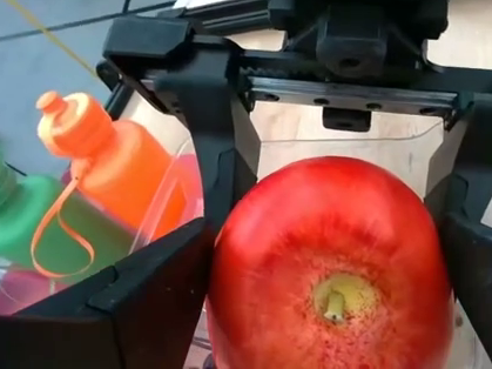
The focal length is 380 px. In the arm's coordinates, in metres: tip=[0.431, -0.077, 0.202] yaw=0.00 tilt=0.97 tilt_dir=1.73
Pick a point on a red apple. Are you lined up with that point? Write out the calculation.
Red apple: pixel (330, 299)
Where the gripper would land if lowered straight down: (326, 227)
Error right in the image ≈ 0.001 m
Error up in the image ≈ -0.022 m
Image right, in the arm's axes = (cos(yaw), sin(yaw)) = (cos(0.00), sin(0.00)) = (1.000, 0.000)
Image up, in the arm's axes = (-sin(yaw), cos(yaw)) = (0.000, 1.000)
Move = error right × image right + error up × image up = 0.001 × (1.000, 0.000) + (-0.022) × (0.000, 1.000) = (0.001, -0.022) m
Goal = tip + move = (0.431, -0.077) + (0.001, -0.022) = (0.432, -0.099) m
Length of the move = √(0.001² + (-0.022)²) = 0.022 m
Lined up (within 0.02 m)? 0.022 ≥ 0.02, so no
